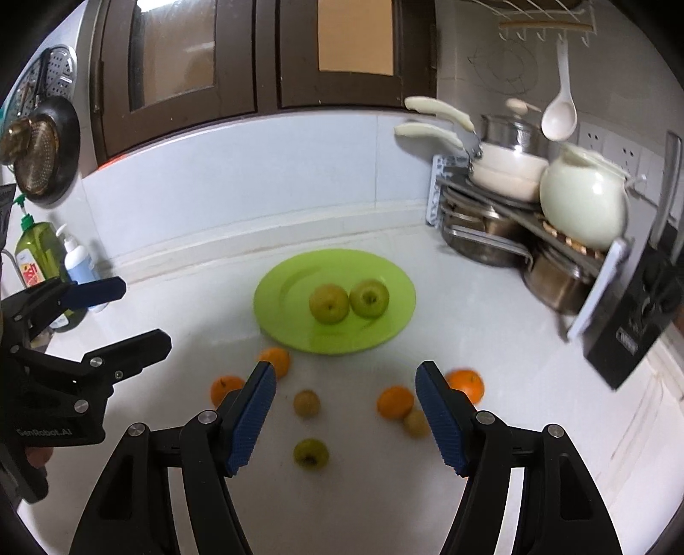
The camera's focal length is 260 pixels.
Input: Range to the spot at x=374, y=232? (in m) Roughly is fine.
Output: 0.55 m.
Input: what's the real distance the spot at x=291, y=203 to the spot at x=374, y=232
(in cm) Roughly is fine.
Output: 18 cm or so.
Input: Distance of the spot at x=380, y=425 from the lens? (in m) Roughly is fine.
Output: Looks like 0.22 m.
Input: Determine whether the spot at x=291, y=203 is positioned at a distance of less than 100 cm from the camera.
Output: yes
